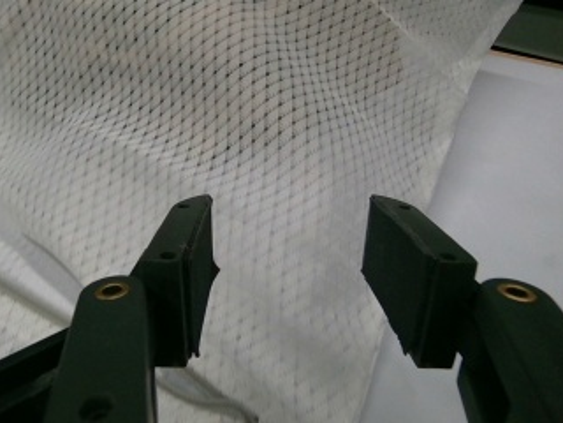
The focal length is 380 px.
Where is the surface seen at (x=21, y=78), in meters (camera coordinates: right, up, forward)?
(-0.152, 0.078, 0.212)

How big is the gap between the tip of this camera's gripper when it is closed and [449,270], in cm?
4.8

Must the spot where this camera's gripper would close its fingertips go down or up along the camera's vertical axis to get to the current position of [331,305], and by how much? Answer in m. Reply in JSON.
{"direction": "down", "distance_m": 0.032}

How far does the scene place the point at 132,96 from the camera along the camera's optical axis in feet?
0.657

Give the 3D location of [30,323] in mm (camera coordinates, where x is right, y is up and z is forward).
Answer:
(-113, -51, 164)

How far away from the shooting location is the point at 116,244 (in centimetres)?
17.7

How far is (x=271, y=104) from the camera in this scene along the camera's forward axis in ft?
0.623

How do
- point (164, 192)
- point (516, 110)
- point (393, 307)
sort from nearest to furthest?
1. point (393, 307)
2. point (164, 192)
3. point (516, 110)

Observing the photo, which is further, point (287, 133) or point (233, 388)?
point (287, 133)

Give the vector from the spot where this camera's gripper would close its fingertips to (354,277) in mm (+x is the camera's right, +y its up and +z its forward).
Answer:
(32, -21, 64)

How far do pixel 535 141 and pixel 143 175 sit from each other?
26.6 cm

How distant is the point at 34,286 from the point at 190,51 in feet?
0.455

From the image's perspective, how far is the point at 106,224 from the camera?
0.592 feet

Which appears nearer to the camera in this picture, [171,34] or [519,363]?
[519,363]

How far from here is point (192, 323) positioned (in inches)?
3.10

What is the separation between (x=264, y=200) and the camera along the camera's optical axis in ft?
0.594

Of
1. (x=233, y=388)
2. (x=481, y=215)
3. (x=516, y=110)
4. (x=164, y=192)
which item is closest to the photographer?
(x=233, y=388)

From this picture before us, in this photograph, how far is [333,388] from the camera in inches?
5.91

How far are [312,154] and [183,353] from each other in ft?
0.428

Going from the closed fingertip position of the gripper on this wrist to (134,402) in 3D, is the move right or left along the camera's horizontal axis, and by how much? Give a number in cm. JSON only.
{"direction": "left", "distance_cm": 2.0}

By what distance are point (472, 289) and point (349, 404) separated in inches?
3.65

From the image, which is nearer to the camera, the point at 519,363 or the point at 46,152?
the point at 519,363

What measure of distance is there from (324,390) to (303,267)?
1.96 inches

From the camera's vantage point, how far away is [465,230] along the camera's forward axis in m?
0.220

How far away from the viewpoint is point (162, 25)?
19.0 cm

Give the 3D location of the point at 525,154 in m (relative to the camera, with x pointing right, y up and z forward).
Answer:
(0.165, 0.039, 0.269)
